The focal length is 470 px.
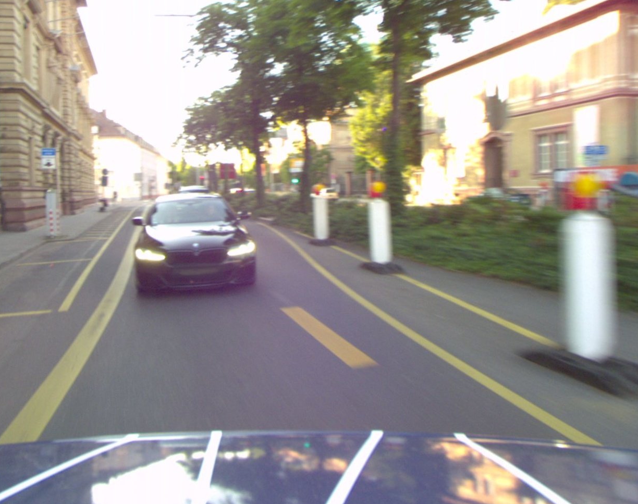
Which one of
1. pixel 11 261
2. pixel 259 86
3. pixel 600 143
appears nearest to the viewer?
pixel 11 261

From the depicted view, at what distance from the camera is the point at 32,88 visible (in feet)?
58.6

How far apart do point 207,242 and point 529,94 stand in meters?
29.9

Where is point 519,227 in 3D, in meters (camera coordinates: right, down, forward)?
(3.43, -0.51, 9.51)

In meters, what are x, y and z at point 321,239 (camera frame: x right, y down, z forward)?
(-0.05, -0.34, 12.20)

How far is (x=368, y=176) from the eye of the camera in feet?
171

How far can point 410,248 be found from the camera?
9930mm

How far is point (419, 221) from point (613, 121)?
20.3m

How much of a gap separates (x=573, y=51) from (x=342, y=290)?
2683cm

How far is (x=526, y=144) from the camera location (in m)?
31.9

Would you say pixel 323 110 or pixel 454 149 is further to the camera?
pixel 454 149

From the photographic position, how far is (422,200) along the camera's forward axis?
42.0 m

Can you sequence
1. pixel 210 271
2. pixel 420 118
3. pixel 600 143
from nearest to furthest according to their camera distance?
pixel 210 271, pixel 600 143, pixel 420 118

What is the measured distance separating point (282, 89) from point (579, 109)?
1954cm

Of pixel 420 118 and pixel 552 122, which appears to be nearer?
pixel 552 122

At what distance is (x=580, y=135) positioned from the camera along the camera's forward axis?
28443 mm

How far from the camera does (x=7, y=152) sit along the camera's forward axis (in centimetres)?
1579

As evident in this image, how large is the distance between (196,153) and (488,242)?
131 feet

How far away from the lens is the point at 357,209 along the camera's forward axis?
14163 millimetres

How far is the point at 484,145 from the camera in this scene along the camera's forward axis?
1383 inches

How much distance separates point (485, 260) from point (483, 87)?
29973 mm

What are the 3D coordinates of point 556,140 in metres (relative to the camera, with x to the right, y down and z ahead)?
(12.96, -6.53, 29.94)

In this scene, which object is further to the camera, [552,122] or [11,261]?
[552,122]
